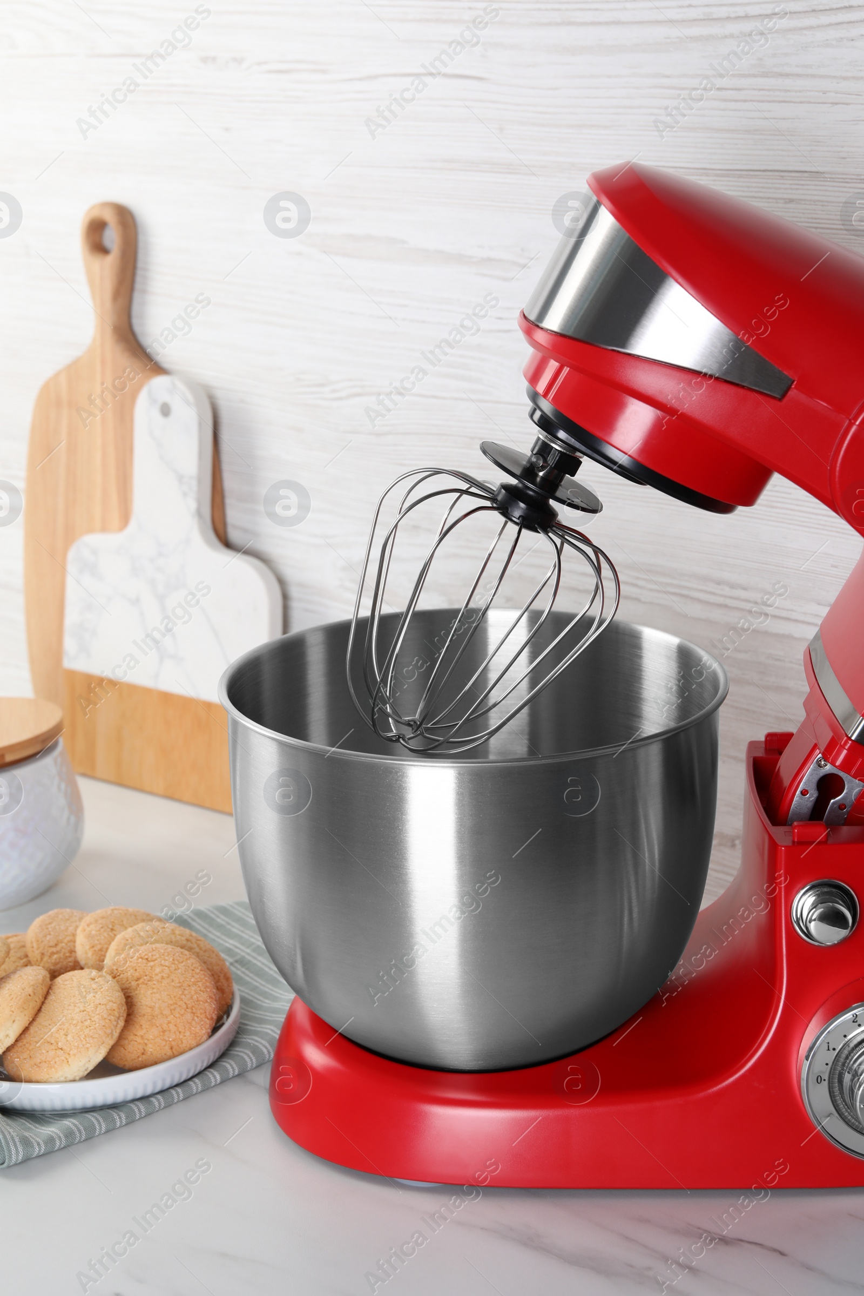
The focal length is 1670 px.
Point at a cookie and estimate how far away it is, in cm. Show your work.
Position in the image: (180, 944)
Endpoints: (121, 932), (229, 973)
Span in pixels = sqrt((229 - 121)^2 + (973 - 932)^2) = 116 px
Physical span ≈ 5.8 cm
Distance = focal length * physical span / span in pixels = 1670 * 5.8 / 116 = 83.5 cm
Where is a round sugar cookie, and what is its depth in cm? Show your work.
Position in the image: (162, 1005)
Endpoints: (147, 1066), (176, 949)
Span in pixels = sqrt((176 - 147)^2 + (1066 - 949)^2) = 121 px
Physical span ≈ 5.7 cm
Distance = focal length * physical span / span in pixels = 1670 * 5.7 / 121 = 78.7 cm
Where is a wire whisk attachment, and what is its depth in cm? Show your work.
Position in the image: (478, 632)
Endpoints: (398, 743), (556, 429)
Span in pixels = sqrt((556 - 398)^2 + (743 - 429)^2) = 352 px
Physical span ≈ 18.7 cm
Distance = focal length * physical span / span in pixels = 1670 * 18.7 / 352 = 88.7 cm
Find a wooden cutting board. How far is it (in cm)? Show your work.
Position in the image: (102, 503)
Endpoints: (87, 213), (134, 783)
Span in pixels = sqrt((134 - 87)^2 + (783 - 213)^2) = 572 px
Physical span ≈ 38.9 cm
Distance = focal length * physical span / span in pixels = 1670 * 38.9 / 572 = 113.6 cm
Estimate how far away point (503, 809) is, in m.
0.68
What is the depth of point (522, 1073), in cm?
73.3
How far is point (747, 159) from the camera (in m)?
0.86
